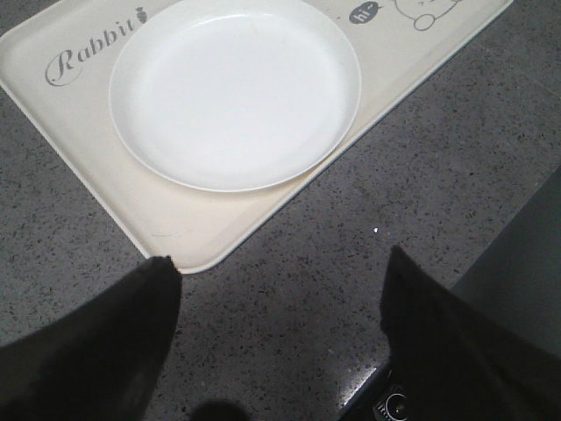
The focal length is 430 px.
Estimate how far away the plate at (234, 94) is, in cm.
31.5
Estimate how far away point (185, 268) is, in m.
0.275
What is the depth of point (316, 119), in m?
0.323
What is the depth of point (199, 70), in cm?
34.5
